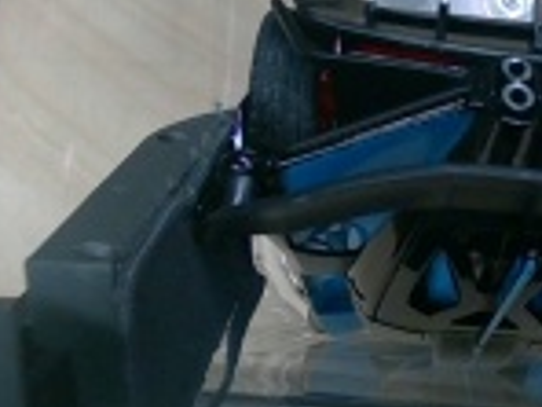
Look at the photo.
depth of the point at (181, 258): 7.9 centimetres
distant one of the point at (173, 243), the point at (166, 23): the point at (166, 23)
the point at (49, 130) z distance from camera: 25.6 centimetres
